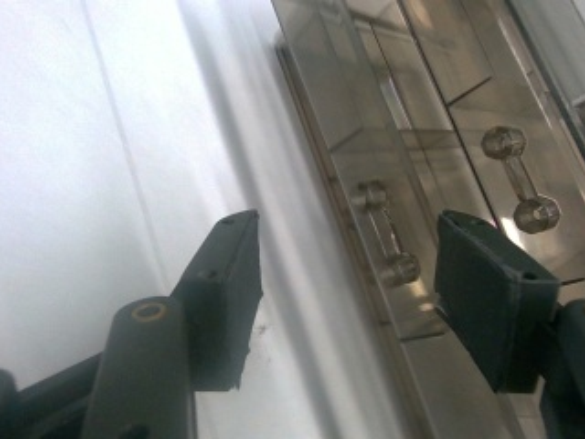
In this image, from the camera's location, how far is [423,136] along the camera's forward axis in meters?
0.150

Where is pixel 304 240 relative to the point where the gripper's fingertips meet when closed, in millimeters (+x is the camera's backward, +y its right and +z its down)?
(-62, -10, 3)

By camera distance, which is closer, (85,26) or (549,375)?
(549,375)

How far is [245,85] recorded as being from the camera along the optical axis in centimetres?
18.6

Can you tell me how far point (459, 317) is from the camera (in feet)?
0.284

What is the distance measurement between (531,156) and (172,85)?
0.444 ft

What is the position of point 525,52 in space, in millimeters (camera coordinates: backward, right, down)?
(-120, 73, -53)

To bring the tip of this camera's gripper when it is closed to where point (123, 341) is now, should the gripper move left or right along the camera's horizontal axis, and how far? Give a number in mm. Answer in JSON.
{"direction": "left", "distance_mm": 40}

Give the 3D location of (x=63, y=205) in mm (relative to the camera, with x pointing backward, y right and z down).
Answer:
(-125, -70, -4)

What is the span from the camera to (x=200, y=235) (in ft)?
0.484

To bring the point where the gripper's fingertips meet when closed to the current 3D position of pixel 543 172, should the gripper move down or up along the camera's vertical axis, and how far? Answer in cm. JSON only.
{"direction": "up", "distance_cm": 2.1}

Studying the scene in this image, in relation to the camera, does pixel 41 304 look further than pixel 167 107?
No

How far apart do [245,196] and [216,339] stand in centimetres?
9.6

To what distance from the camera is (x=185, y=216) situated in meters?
0.147

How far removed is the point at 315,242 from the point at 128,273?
0.079 metres

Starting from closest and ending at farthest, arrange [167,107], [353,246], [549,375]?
[549,375] < [167,107] < [353,246]

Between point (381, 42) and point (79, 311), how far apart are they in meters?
0.146

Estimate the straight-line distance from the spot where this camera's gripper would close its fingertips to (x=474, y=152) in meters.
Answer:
0.062

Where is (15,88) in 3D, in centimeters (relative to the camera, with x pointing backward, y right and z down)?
(-12.9, -8.7, -4.1)

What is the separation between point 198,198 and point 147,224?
0.022 metres

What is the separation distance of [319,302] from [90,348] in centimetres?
8.5

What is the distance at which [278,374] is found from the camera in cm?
14.6

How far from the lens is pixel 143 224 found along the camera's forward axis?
137 mm

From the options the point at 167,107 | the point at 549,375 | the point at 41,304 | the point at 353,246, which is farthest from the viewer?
the point at 353,246

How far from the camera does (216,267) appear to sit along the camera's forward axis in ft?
0.248

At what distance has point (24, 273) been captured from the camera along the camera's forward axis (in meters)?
0.114

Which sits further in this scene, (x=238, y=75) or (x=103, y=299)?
(x=238, y=75)
